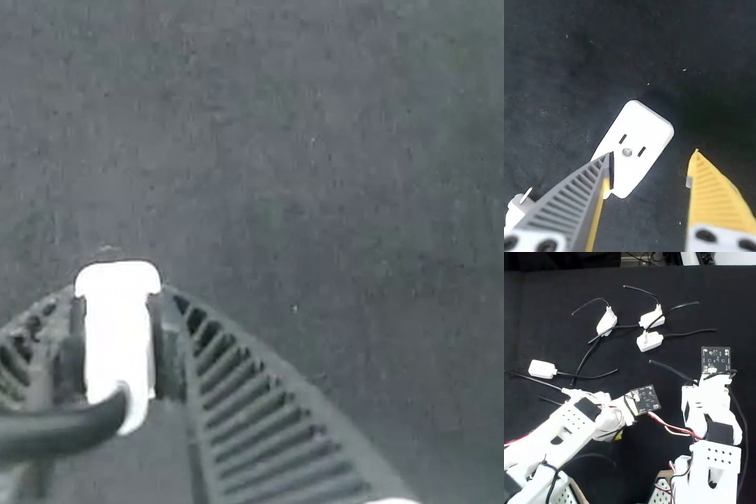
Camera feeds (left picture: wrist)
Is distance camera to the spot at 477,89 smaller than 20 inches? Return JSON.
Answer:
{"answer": true}
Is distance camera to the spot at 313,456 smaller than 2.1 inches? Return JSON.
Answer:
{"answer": false}
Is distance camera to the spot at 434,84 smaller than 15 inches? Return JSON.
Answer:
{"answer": true}
